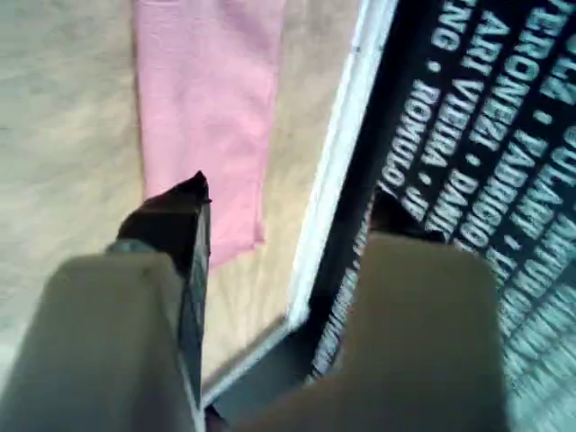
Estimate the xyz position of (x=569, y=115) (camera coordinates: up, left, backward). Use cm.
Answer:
(11.3, -31.5, -49.0)

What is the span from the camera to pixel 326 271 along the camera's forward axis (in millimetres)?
854

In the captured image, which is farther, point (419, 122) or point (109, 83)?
point (419, 122)

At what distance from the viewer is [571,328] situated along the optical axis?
23.24 inches

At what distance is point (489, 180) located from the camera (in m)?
0.577

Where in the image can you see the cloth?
(205, 118)

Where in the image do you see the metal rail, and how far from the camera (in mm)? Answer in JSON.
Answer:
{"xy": [337, 162], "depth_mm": 633}

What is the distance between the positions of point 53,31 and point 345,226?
22.61 inches

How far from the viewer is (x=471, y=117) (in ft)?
1.827

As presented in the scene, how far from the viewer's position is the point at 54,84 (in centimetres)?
28.5

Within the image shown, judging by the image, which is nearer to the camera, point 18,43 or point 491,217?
point 18,43

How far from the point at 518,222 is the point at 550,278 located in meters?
0.080

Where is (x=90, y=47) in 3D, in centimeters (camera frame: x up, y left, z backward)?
(10.8, 10.9, -28.9)

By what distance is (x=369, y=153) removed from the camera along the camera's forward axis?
0.676m

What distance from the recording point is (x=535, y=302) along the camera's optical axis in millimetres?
608

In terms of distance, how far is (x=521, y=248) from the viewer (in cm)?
58.9

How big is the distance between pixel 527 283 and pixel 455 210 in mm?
128

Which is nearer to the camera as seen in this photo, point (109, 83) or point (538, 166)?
point (109, 83)

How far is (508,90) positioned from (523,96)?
0.68 inches
